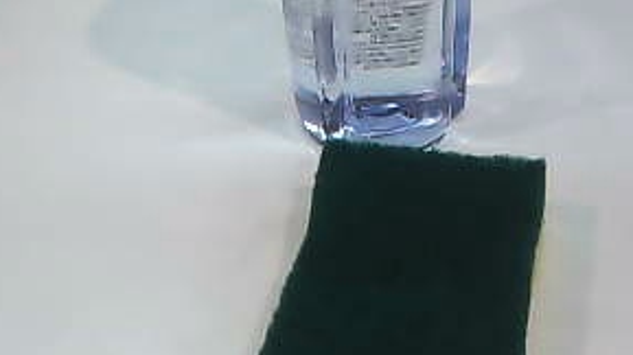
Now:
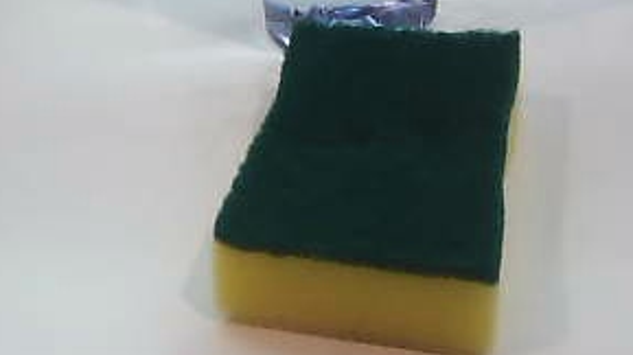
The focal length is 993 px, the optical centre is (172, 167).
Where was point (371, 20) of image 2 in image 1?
[402, 119]
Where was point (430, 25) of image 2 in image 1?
[459, 121]
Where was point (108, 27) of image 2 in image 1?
[142, 108]
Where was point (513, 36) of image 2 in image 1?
[540, 164]
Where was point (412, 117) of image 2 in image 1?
[440, 255]
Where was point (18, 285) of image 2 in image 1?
out of view
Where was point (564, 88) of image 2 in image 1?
[589, 197]
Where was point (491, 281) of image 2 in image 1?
out of view
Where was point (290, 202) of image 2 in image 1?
out of view
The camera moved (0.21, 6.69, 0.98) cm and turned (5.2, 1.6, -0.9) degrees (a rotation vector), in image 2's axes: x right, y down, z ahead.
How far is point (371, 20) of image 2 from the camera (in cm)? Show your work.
Match in image 1: (402, 119)
Lens distortion: small
Corrected for the turn = (402, 119) rotated by (-5.2, -1.6, 0.9) degrees = (373, 213)
Disparity in y = 213 - 20 = 193 px
Pixels from centre = 213 - 167 = 46 px
Depth = (focal length * move down - pixels from centre * move ahead) / disparity = (993 * 6.69 - 46 * 0.98) / 193 = (6643.17 - 45.08) / 193 = 6598.09 / 193 = 34.2 cm
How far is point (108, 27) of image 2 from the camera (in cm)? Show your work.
Match in image 1: (142, 108)
Lens distortion: small
Corrected for the turn = (142, 108) rotated by (-5.2, -1.6, 0.9) degrees = (114, 198)
Disparity in y = 198 - 27 = 171 px
Pixels from centre = 198 - 167 = 31 px
Depth = (focal length * move down - pixels from centre * move ahead) / disparity = (993 * 6.69 - 31 * 0.98) / 171 = (6643.17 - 30.38) / 171 = 6612.79 / 171 = 38.7 cm
